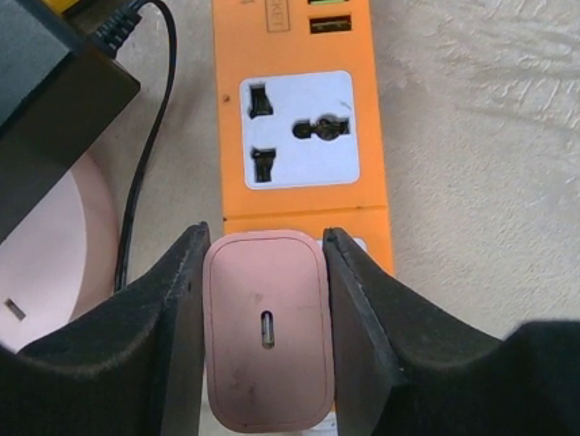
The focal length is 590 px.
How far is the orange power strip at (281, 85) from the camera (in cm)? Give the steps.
Real size ≈ 4.7 cm
Opposite edges: (218, 92), (376, 77)
Size in the image = √((376 - 218)² + (92 - 77)²) = 159 px
Depth = focal length × real size / size in the image = 590 × 4.7 / 159 = 17.4 cm
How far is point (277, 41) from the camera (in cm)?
17.9
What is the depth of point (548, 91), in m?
0.202
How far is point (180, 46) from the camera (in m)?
0.214
